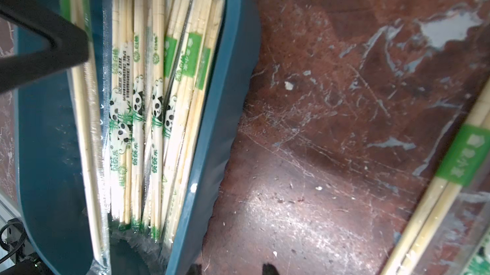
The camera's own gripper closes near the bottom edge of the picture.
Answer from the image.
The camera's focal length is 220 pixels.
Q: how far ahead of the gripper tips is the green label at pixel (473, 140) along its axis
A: 3.3 centimeters
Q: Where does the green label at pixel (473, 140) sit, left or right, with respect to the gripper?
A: Right
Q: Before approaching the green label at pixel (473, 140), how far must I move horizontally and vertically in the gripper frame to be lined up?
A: 11.4 centimeters to the right, then 4.3 centimeters up
